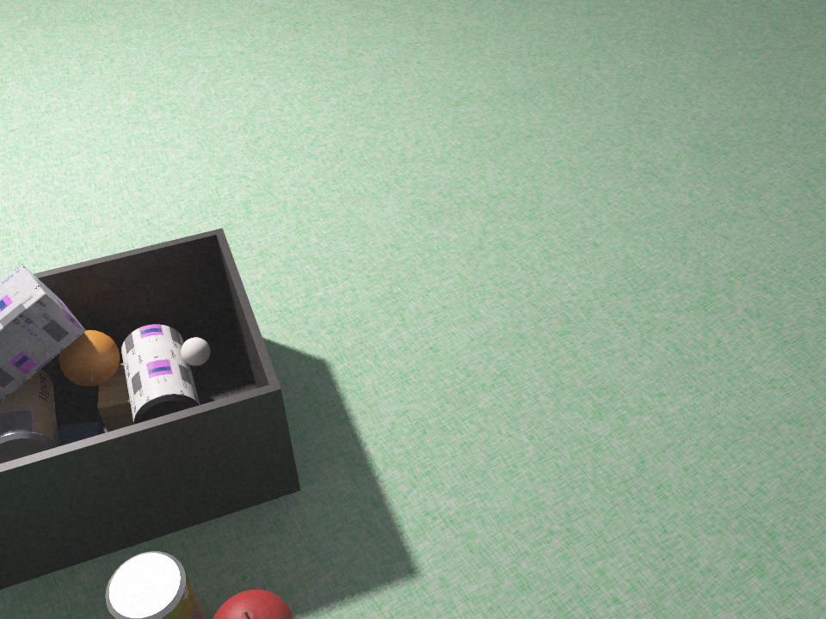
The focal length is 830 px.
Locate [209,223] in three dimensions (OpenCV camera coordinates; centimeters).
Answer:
(-30.2, -12.8, 123.8)

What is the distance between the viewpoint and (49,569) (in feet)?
2.732

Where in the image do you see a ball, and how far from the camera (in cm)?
(195, 352), 86.7 cm

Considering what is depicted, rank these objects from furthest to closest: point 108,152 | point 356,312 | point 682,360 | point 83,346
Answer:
point 108,152, point 356,312, point 682,360, point 83,346

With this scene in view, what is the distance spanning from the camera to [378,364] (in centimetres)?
103.1

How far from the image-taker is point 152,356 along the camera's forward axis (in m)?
0.861

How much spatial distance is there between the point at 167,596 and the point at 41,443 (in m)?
0.248

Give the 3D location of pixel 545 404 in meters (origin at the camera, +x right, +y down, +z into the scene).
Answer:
(0.157, 0.112, 0.983)

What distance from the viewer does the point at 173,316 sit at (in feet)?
3.297

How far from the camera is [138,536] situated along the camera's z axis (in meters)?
0.851

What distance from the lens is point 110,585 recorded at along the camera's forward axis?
69.6cm

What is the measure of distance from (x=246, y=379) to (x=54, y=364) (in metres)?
0.224

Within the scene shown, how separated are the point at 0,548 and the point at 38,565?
4.9cm

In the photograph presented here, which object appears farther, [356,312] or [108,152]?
[108,152]

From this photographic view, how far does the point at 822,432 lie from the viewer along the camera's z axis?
3.113 feet

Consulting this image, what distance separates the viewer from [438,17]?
1713mm

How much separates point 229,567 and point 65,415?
0.295 m

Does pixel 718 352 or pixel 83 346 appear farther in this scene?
pixel 718 352
